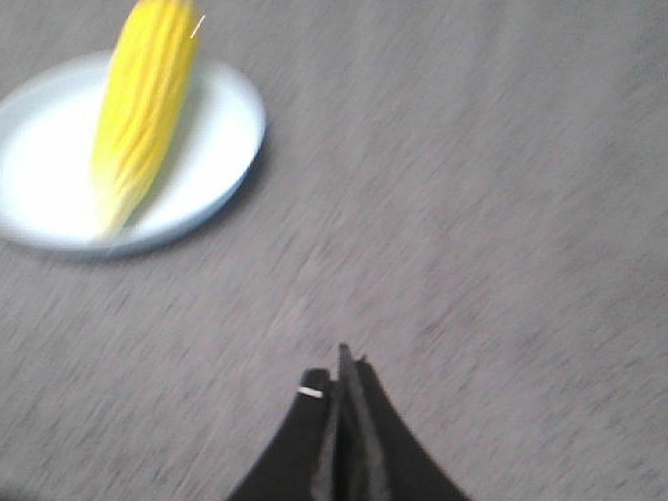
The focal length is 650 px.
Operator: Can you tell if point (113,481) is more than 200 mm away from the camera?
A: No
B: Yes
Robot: B
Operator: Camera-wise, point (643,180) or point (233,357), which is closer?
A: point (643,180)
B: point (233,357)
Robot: B
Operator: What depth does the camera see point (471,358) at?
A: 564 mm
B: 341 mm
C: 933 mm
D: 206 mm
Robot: B
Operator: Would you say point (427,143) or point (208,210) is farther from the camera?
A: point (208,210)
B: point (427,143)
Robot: B
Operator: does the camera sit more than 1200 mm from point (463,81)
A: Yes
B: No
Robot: B
